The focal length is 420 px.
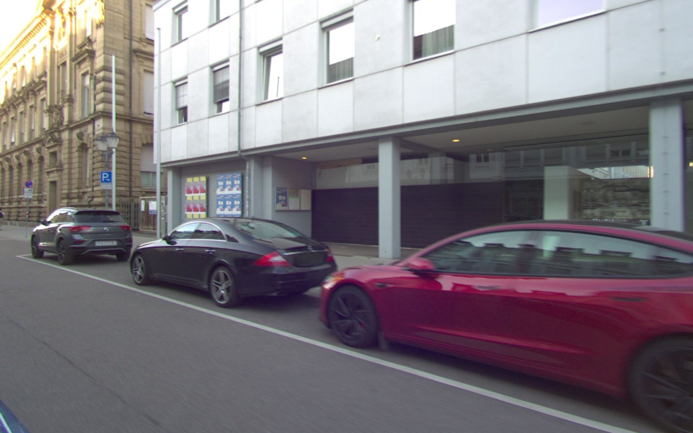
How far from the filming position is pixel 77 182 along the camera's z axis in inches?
1108

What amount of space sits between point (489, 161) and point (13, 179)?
44.6m

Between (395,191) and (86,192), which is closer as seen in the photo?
(395,191)

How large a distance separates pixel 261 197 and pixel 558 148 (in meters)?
10.5

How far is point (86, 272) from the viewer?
32.4ft

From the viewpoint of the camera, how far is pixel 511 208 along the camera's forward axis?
1416 centimetres

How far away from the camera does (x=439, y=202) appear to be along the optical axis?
552 inches

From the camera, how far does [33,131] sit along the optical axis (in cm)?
3518

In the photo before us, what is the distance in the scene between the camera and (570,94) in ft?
28.9

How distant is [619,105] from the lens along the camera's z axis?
28.6ft

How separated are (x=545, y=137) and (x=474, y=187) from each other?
241 cm

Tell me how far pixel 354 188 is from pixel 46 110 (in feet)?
97.7

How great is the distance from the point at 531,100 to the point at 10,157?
49531 millimetres

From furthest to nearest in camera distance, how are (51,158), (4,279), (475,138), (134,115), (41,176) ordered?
(41,176), (51,158), (134,115), (475,138), (4,279)

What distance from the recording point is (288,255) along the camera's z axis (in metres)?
6.40

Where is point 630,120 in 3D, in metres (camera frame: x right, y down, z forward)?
(6.64, -2.18, 10.03)

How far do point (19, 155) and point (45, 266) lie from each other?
3694cm

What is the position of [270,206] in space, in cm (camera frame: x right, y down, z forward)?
(-294, -39, 1600)

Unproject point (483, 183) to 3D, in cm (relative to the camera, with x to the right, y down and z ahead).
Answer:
(421, -100, 1306)

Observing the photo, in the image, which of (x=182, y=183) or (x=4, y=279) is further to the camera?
(x=182, y=183)

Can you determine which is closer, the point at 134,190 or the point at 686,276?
the point at 686,276

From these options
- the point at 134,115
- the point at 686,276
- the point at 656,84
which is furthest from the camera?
the point at 134,115

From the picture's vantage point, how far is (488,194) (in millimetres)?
12974
